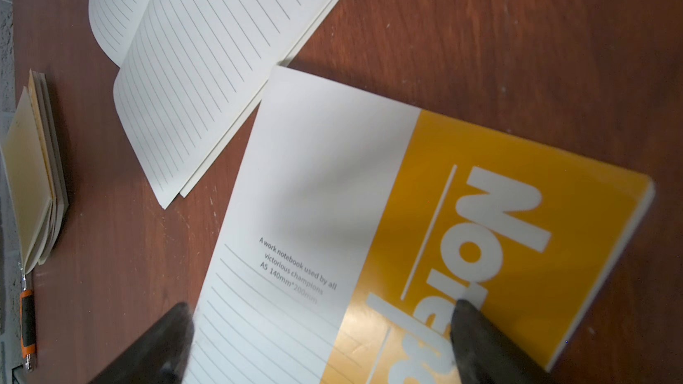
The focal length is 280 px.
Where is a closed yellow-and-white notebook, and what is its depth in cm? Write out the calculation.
Position in the image: (369, 196)
Endpoints: (219, 235), (567, 340)
Size in pixels = √((567 − 219)² + (340 − 235)²) = 363 px
Real size ≈ 16.0 cm
Depth = focal length × real size ÷ size in pixels = 280 × 16.0 ÷ 363 = 12.3 cm
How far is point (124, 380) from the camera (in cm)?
6.4
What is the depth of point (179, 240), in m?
0.197
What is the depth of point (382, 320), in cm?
11.2
